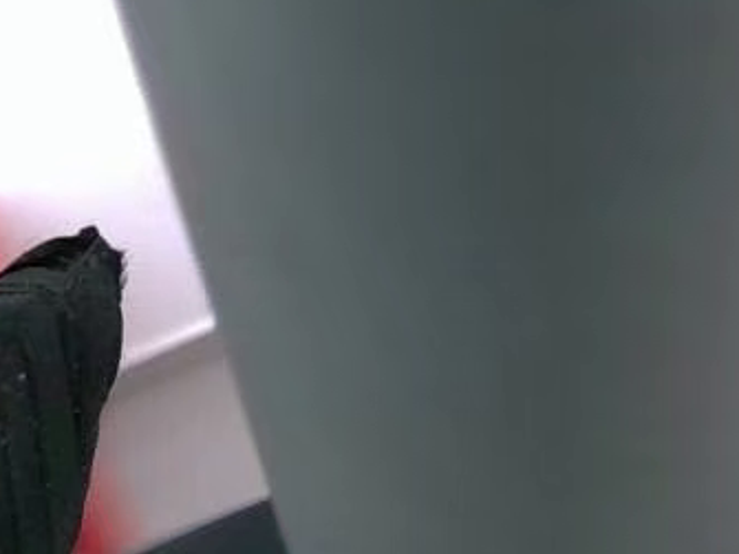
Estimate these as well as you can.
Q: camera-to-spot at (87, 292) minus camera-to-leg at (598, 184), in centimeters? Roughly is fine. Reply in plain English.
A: Roughly 5 centimeters farther from the camera.
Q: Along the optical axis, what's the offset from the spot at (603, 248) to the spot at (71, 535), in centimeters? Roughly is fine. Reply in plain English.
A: The spot at (71, 535) is farther by 4 centimeters.
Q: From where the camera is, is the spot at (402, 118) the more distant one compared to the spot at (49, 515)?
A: no
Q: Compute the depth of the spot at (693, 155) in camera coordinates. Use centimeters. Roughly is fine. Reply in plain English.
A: The spot at (693, 155) sits about 3 centimeters away.
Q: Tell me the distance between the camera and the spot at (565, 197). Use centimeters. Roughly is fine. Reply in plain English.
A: Its depth is about 3 centimeters.
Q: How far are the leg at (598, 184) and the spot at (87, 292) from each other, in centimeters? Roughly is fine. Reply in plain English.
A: Around 6 centimeters.
